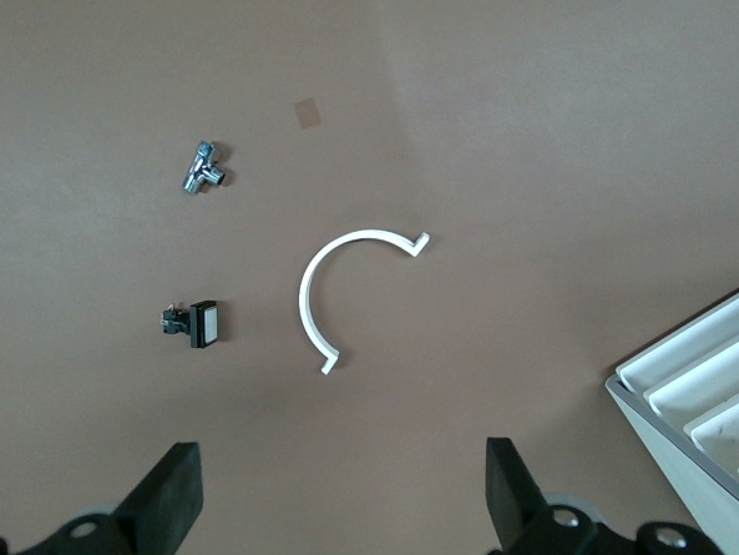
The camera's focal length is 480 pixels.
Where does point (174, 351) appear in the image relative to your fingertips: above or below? above
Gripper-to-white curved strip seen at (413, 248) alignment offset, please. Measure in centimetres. right: 5.0 / up: 5.0
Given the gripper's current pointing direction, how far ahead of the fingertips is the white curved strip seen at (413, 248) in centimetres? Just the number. 37.6
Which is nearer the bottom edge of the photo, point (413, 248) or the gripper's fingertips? the gripper's fingertips
